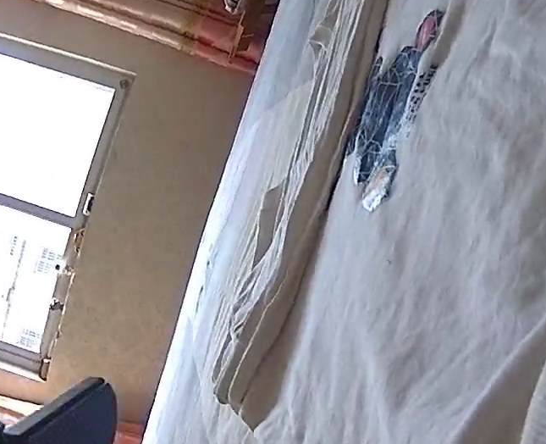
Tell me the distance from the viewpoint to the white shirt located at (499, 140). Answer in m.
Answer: 0.187 m
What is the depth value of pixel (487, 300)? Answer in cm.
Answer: 17.0 cm
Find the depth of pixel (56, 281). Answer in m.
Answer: 2.667 m
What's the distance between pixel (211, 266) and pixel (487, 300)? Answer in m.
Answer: 0.791 m
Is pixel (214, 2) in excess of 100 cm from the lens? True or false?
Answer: true
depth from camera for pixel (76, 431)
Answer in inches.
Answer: 4.7 in
